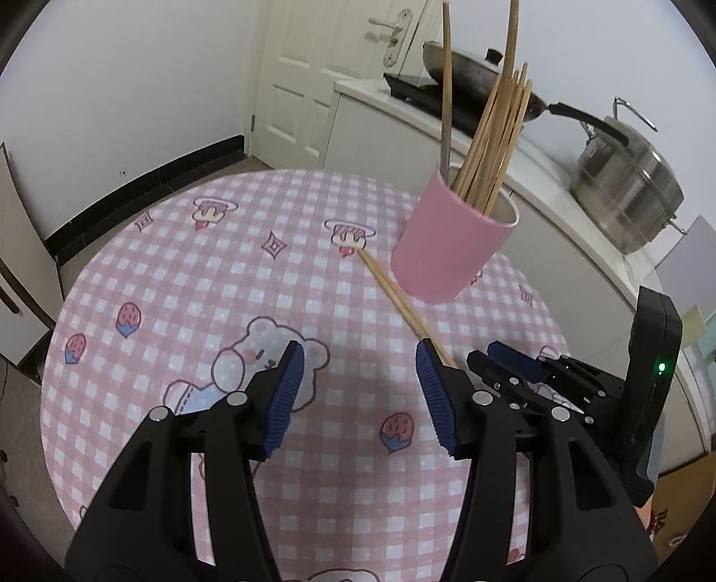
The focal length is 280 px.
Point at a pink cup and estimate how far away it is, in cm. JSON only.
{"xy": [448, 241], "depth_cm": 20.3}
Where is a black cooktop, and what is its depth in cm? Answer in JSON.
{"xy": [421, 92], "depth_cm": 42.0}
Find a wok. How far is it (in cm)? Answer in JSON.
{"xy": [473, 75], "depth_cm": 39.4}
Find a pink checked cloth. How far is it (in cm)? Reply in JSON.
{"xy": [197, 297], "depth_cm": 19.7}
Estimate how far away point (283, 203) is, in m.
0.290
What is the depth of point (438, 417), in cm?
8.7
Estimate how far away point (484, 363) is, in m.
0.182
